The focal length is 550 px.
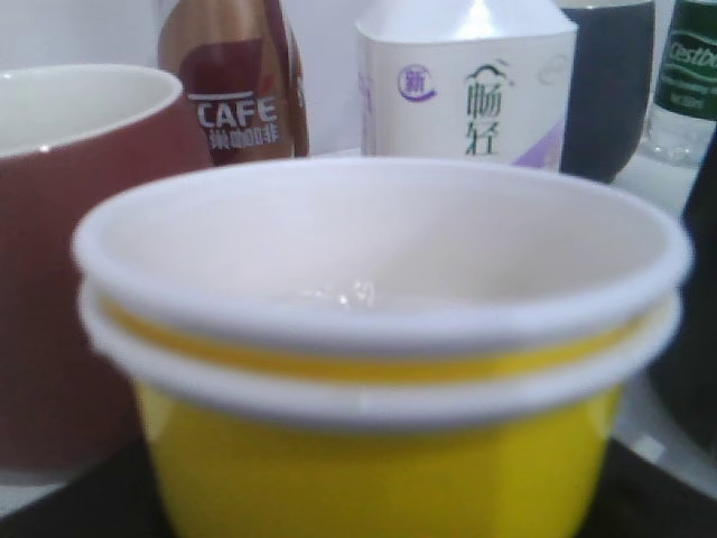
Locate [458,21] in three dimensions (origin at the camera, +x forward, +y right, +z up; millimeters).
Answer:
(138, 25, 57)

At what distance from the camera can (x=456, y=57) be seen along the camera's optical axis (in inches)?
5.41

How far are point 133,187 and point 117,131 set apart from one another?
0.038 ft

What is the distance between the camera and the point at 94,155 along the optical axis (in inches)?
4.20

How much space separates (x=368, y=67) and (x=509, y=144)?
0.043m

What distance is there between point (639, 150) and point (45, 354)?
0.309 metres

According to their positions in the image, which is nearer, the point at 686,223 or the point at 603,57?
the point at 686,223

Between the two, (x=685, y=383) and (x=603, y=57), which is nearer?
(x=685, y=383)

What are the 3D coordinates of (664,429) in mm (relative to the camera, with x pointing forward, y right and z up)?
(142, 78, -46)

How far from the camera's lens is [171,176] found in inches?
4.85

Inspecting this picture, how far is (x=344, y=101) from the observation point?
1.101 feet

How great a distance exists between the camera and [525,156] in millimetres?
152

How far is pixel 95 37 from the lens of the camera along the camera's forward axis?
264 mm

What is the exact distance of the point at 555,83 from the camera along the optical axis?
5.75 inches

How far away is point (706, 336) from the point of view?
13.2 centimetres

